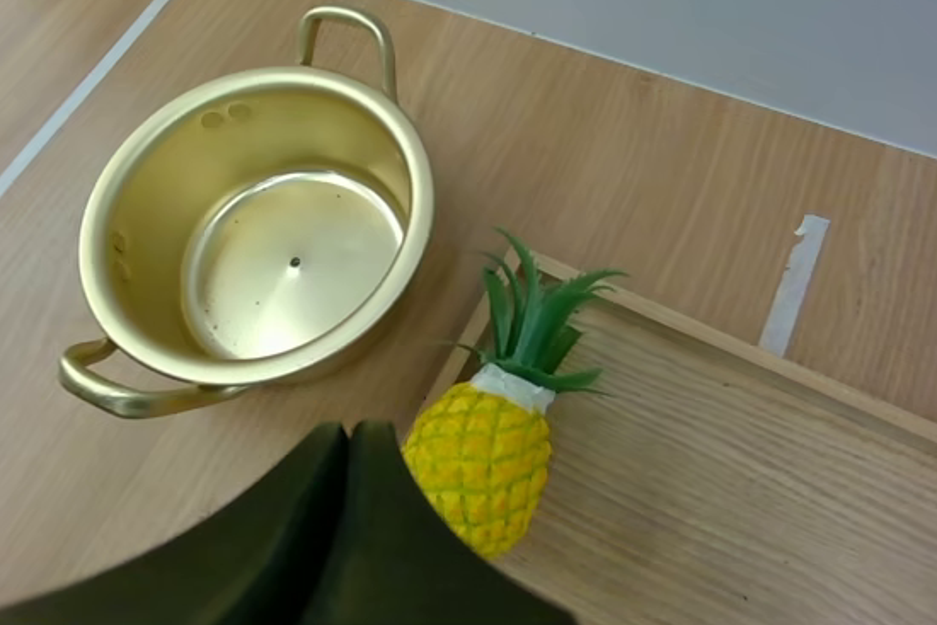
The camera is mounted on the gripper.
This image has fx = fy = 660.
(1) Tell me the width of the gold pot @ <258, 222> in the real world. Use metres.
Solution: roughly 0.176 metres
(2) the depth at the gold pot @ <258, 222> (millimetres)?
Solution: roughly 375 millimetres
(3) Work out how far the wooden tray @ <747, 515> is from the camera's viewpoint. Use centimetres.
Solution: roughly 27.7 centimetres
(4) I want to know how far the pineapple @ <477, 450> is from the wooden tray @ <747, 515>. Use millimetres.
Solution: roughly 126 millimetres
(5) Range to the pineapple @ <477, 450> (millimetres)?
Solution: roughly 244 millimetres
